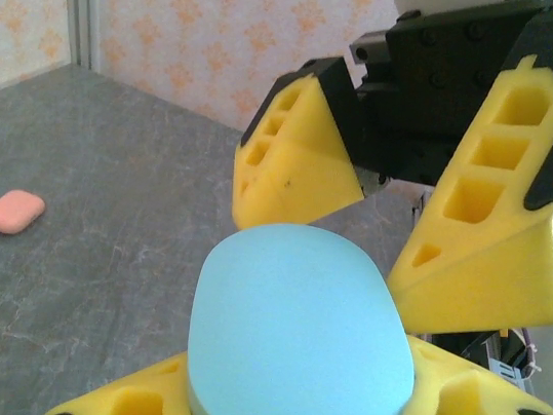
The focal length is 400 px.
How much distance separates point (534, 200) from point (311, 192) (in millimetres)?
90

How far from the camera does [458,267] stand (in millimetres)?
79

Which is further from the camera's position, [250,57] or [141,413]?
[250,57]

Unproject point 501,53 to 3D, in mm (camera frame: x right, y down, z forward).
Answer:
(65, -44, 115)

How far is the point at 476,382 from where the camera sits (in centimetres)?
6.8

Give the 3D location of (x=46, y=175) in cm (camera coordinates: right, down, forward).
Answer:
(-30.4, -4.3, 54.0)

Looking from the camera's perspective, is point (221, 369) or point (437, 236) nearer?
point (221, 369)

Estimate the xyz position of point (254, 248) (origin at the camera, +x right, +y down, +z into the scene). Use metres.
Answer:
(-0.005, 0.009, 0.088)

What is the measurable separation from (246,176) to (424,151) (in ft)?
0.238

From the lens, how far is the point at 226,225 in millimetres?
556

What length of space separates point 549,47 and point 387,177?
0.324 feet

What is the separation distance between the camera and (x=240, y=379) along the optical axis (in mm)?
62

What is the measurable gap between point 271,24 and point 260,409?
0.715m

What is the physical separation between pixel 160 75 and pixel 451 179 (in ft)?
2.633

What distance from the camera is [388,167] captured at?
0.183 meters

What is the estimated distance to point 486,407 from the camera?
0.062 meters

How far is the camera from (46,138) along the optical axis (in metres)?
0.597

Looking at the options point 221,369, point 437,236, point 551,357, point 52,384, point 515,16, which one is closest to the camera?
point 221,369

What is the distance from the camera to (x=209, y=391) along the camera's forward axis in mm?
60

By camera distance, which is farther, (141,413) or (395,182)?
(395,182)

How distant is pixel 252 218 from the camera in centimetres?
14.2

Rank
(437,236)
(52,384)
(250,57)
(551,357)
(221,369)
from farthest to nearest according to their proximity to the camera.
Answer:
(250,57) > (551,357) > (52,384) > (437,236) > (221,369)

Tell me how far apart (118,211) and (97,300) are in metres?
0.138
